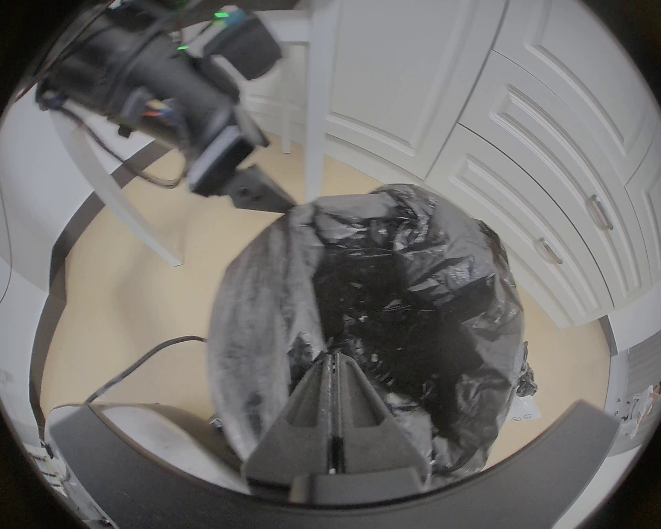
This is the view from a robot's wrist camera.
What depth does the camera see the spot at (361, 141) at? Roughly 45.0 centimeters
What depth does the camera see the spot at (189, 307) at? Roughly 30.4 centimeters
What depth does the camera see the spot at (209, 246) at? Roughly 37.2 centimeters
What depth does the camera see the spot at (364, 230) at? Roughly 12.8 centimeters
What depth does the camera see the spot at (423, 281) at? Roughly 13.6 centimeters
What depth does the camera see the spot at (404, 220) at? Roughly 12.9 centimeters
